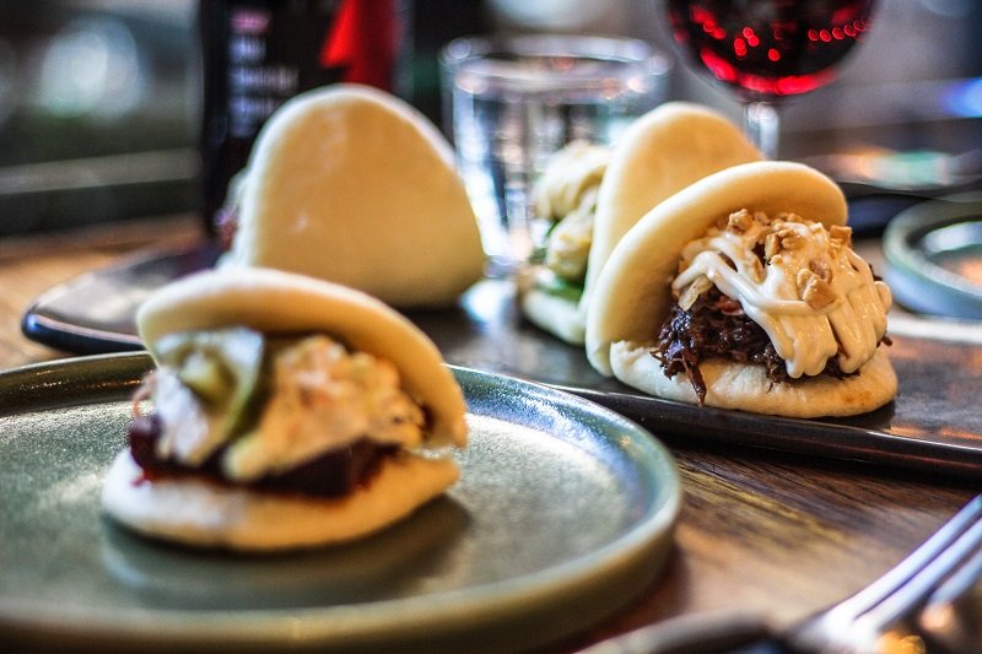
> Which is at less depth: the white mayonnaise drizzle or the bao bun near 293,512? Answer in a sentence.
Looking at the white mayonnaise drizzle and the bao bun near 293,512, the camera sits closer to the bao bun.
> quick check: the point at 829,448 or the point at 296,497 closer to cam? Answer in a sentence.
From the camera's viewpoint, the closer of the point at 829,448 and the point at 296,497 is the point at 296,497.
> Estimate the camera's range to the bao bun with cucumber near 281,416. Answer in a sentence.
Seen from the camera, the bao bun with cucumber near 281,416 lies at a depth of 17.4 inches.
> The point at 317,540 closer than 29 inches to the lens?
yep
